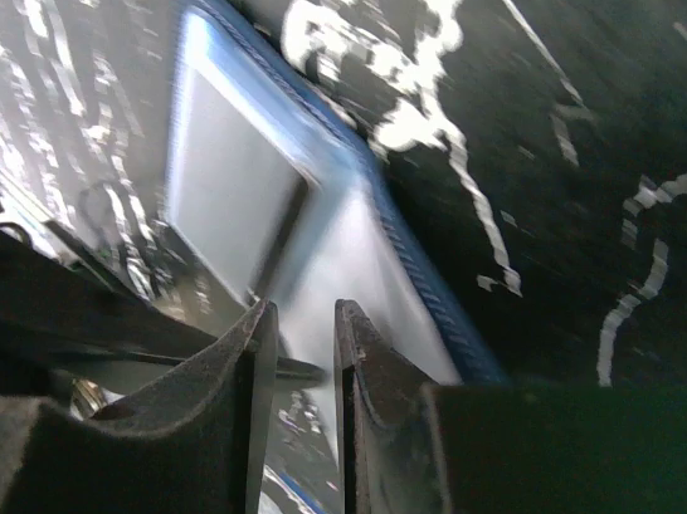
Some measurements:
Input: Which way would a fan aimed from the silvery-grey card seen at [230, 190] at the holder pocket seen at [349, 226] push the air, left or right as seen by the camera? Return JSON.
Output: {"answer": "right"}
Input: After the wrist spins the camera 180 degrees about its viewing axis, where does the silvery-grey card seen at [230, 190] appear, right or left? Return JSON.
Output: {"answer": "right"}
